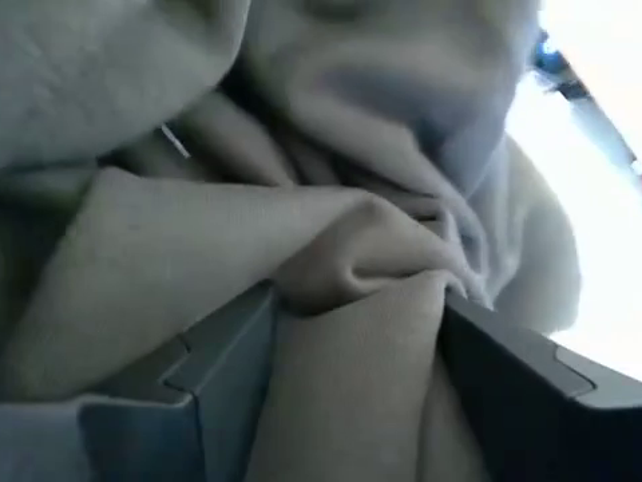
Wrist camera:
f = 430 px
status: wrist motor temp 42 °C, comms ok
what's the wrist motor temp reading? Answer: 42 °C
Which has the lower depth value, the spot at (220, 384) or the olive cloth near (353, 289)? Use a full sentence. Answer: Of the spot at (220, 384) and the olive cloth near (353, 289), the one in front from the camera's view is the spot at (220, 384).
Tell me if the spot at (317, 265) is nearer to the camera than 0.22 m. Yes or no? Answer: yes
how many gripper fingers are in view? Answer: Two
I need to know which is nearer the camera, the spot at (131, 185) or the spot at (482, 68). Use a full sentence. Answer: From the camera's viewpoint, the closer of the spot at (131, 185) and the spot at (482, 68) is the spot at (131, 185).
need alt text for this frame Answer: Wrist camera view of a gripper at a fold of rumpled taupe fabric.
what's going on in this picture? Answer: A close-up of crumpled grey-brown fabric with a dark gripper's jaws on either side of a fold, and a bright area at the right.
